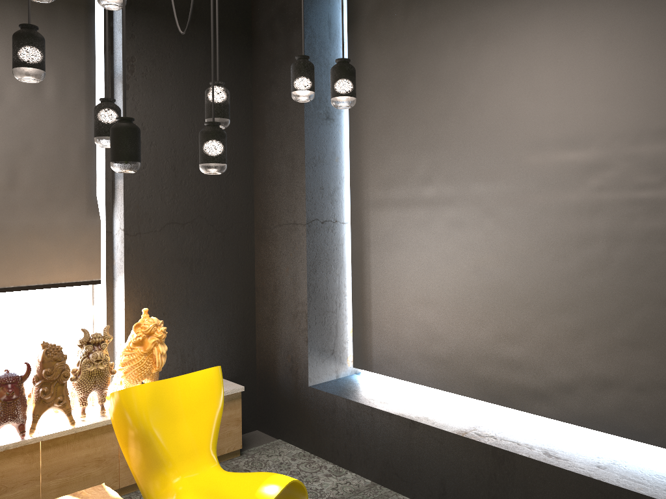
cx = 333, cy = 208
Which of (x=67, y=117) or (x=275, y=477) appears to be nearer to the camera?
(x=275, y=477)

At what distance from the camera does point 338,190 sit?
454cm

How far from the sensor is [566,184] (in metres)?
3.25

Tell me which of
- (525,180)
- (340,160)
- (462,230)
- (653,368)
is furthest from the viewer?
(340,160)

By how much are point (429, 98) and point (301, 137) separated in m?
1.01

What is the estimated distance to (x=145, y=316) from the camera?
148 inches

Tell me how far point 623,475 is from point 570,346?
71cm

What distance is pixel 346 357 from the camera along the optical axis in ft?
14.9

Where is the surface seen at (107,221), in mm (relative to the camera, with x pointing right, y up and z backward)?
(-1651, -98, -4214)

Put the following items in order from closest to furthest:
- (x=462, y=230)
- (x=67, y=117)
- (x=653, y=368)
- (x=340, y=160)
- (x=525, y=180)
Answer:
(x=653, y=368) < (x=525, y=180) < (x=462, y=230) < (x=67, y=117) < (x=340, y=160)

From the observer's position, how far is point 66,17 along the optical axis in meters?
4.06

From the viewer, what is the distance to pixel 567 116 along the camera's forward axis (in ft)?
10.7

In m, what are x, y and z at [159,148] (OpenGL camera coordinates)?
(-1.29, 0.44, -4.27)

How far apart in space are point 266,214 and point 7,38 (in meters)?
2.18

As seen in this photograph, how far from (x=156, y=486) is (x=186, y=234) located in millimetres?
1898

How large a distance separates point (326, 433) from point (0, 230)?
261cm

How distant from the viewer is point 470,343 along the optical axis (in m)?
3.73

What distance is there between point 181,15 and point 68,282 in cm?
216

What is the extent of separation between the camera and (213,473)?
122 inches

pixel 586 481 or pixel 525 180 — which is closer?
pixel 586 481

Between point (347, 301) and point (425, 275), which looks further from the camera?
point (347, 301)

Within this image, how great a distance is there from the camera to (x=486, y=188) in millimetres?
3646

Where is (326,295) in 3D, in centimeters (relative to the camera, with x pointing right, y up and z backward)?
(-5, -67, -443)
